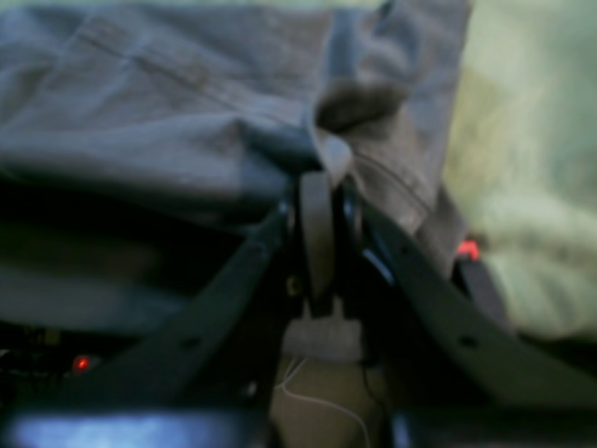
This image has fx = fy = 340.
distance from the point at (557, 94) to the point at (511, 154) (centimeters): 5.7
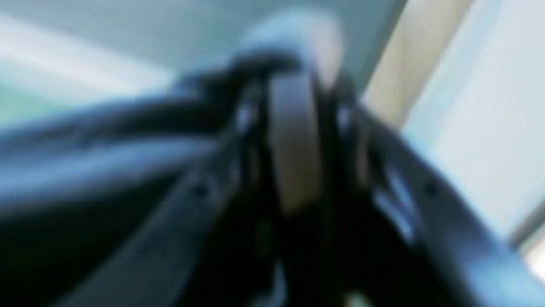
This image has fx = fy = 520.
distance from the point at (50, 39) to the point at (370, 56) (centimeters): 35.5
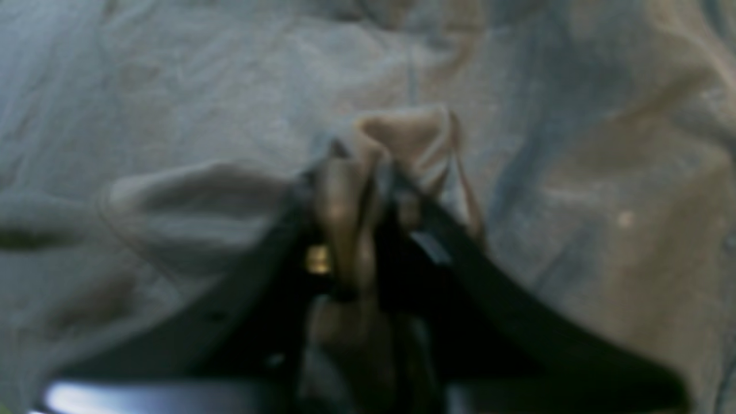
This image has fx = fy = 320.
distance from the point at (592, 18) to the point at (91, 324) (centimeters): 22.8
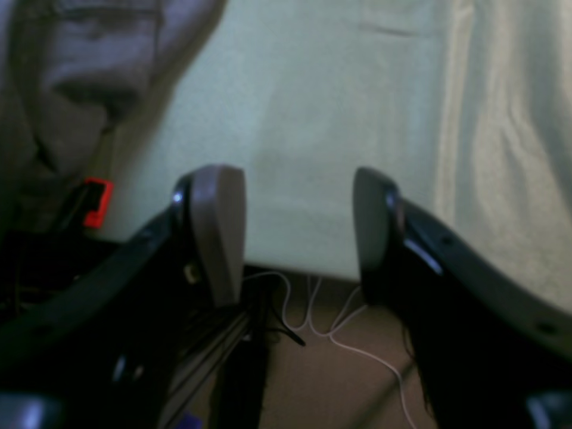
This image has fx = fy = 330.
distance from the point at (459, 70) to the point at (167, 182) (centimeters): 22.1
